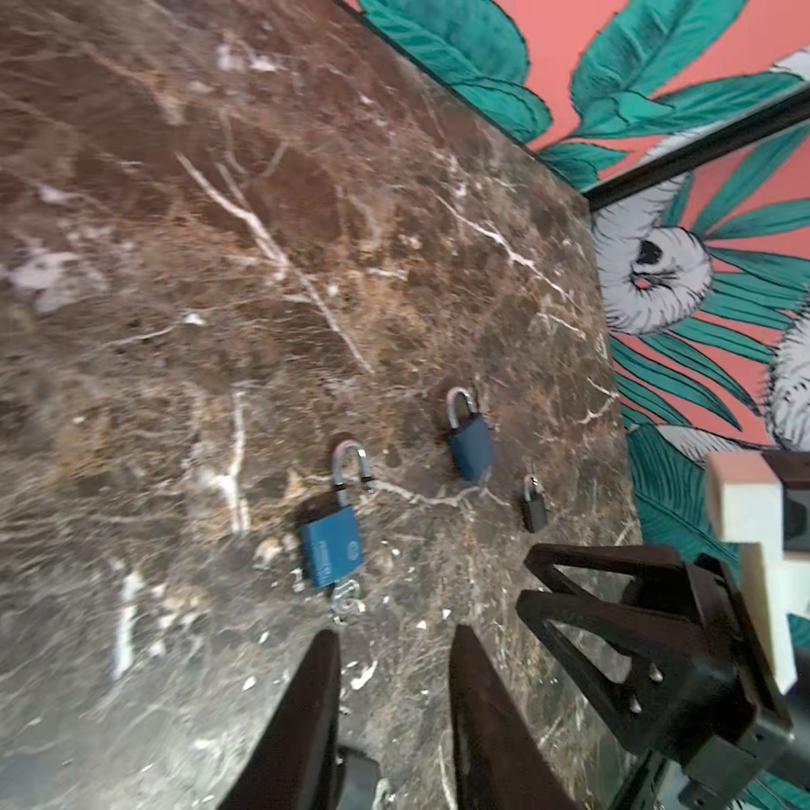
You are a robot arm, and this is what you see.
Input: If this photo were rotated 180 degrees, would the small black padlock at (534, 501) end up to the right or left of the blue padlock at (332, 538)? Return JSON.
Output: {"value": "left"}
Input: Drawing a vertical line through the small black padlock at (534, 501), how many of the blue padlock at (332, 538) and the small black padlock at (534, 501) lie strictly to its right in the picture: one or none? Return JSON.
Output: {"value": "none"}
Input: A laser rangefinder at the camera fires one pulse that strikes both the small black padlock at (534, 501) and the blue padlock at (332, 538). Does the reflection off the small black padlock at (534, 501) come back later? Return JSON.
Output: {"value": "yes"}
